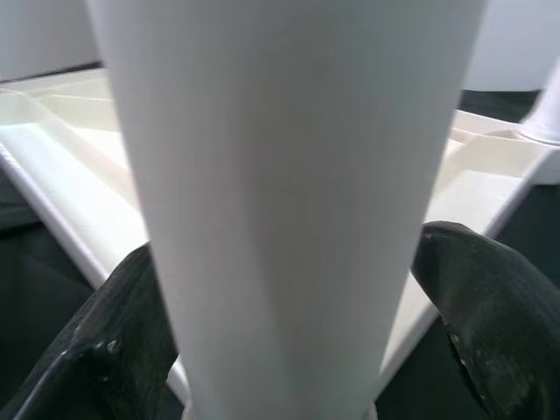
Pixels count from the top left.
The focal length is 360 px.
Question: Need the farther of the spot at pixel 426,281 and the spot at pixel 206,301 from the camera.
Answer: The spot at pixel 426,281 is further away.

Question: how far the spot at pixel 448,276 from the spot at pixel 132,282
Measure in cm. Roughly is fine.
Answer: 7 cm

Question: The spot at pixel 230,339 is how far from the camera? Measure in cm. Roughly is fine.
Answer: 6 cm.

Question: How far back from the lens is the spot at pixel 448,276? Measure in cm. Roughly is fine.
Answer: About 8 cm.

Question: Could you estimate how far the spot at pixel 132,282 is from the camera? Measure in cm. Roughly is fine.
Answer: I'd say 7 cm.

